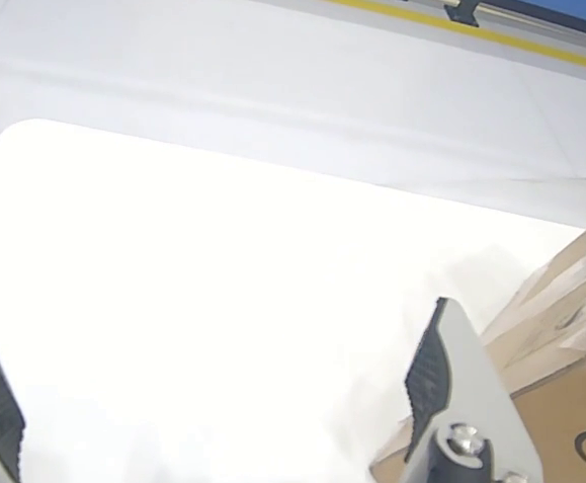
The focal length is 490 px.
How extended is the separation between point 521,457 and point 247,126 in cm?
144.3

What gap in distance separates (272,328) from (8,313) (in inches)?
6.68

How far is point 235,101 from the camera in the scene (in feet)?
5.008

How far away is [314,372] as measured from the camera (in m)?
0.314

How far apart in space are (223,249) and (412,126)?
4.875 ft

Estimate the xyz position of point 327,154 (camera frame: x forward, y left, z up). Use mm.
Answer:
(1501, -98, 256)

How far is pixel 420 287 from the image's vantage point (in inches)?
15.15

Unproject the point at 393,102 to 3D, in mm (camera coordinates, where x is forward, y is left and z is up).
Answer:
(1773, -332, 469)

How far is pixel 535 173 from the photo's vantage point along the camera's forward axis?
5.789 feet

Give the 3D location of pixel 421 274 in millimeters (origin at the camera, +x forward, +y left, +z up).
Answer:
(393, -96, -26)

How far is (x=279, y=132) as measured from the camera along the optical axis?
4.922 ft

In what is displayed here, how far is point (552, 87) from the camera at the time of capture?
2.178 meters

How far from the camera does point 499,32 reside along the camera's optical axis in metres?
2.350

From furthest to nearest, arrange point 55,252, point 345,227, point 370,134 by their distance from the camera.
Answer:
point 370,134
point 345,227
point 55,252

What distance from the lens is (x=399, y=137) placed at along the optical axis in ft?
5.452

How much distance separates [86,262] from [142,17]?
1.609m

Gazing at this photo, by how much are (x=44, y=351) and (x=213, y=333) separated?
106 mm

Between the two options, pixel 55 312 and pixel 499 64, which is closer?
pixel 55 312

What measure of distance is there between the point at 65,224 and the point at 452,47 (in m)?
2.138

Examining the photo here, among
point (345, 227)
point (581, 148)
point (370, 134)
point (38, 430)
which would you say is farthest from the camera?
point (581, 148)

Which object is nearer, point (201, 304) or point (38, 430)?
point (38, 430)

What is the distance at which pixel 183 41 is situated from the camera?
164.2cm

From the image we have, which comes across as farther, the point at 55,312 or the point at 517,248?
the point at 517,248
